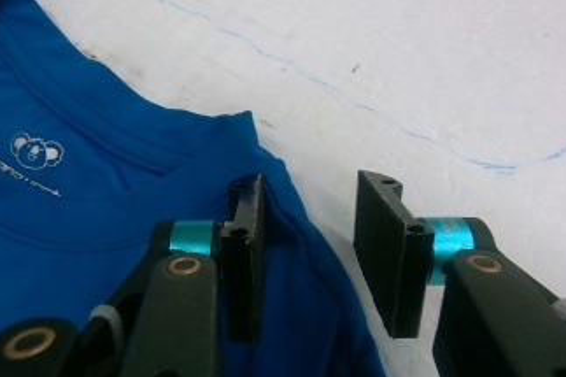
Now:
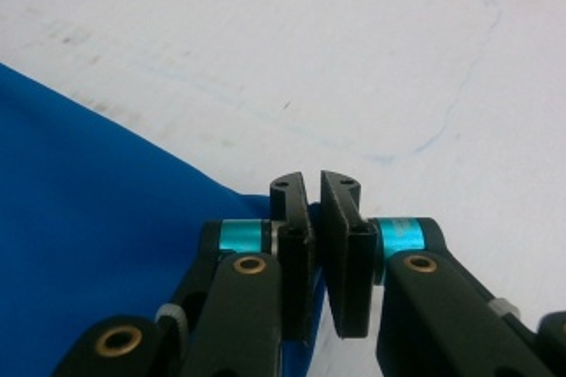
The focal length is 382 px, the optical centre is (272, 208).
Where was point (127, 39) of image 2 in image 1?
out of view
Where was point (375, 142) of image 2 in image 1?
[487, 137]
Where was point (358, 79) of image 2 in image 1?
[460, 34]
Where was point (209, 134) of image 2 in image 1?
[241, 105]
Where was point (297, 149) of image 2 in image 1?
[369, 140]
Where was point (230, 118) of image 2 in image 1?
[272, 82]
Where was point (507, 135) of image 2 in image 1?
out of view
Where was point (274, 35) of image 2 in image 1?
out of view
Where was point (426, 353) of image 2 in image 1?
on the gripper
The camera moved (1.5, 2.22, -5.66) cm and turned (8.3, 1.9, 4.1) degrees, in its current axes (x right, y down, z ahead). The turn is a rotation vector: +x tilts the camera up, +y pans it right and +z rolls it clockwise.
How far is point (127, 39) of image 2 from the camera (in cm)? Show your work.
In image 1: out of view, so can't triangulate
Estimated depth ≈ 24.0 cm
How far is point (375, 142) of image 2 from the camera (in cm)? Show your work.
In image 1: (487, 137)
Lens distortion: small
Corrected for the turn = (487, 137) rotated by (-8.3, -1.9, -4.1) degrees = (463, 180)
Shift in x = 463 − 375 = 88 px
Pixels from centre = 463 − 272 = 191 px
Depth = (focal length × move right − pixels from centre × move ahead) ÷ shift = (382 × 1.5 − 191 × (-5.66)) ÷ 88 = (573 − (-1081.06)) ÷ 88 = 1654.06 ÷ 88 = 18.8 cm
